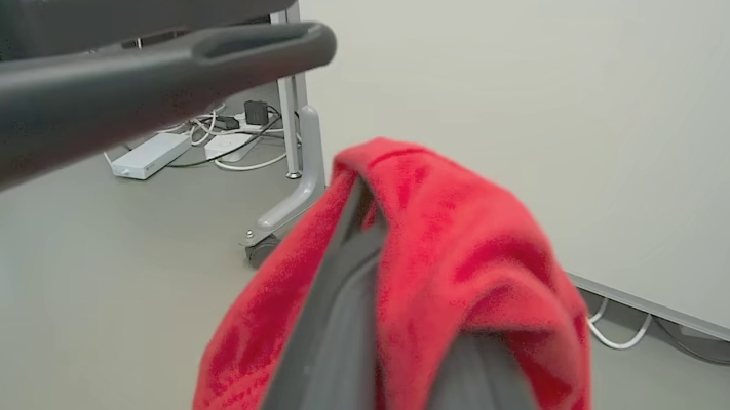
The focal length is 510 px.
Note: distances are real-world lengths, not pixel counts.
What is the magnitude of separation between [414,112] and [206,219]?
0.528 metres

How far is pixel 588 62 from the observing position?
1.940 feet

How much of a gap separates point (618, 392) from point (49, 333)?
85.5 cm

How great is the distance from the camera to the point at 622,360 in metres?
0.725

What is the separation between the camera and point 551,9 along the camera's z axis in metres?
0.585

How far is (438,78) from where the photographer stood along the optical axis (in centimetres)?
73.6

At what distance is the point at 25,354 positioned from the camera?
0.812 meters

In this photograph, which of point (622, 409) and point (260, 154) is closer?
point (622, 409)

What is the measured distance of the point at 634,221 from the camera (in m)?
0.661

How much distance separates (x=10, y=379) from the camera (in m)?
0.773

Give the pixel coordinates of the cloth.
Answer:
(459, 257)

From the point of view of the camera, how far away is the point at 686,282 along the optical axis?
658mm

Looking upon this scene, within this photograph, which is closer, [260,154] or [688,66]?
[688,66]

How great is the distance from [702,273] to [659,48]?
1.008ft

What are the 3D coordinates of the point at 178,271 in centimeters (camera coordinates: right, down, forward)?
(-33.7, 11.7, 95.1)

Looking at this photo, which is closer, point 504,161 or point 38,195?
point 504,161

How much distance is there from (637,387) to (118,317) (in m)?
0.790

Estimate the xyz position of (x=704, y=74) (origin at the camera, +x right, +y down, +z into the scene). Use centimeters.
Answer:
(38.2, -14.5, 52.1)
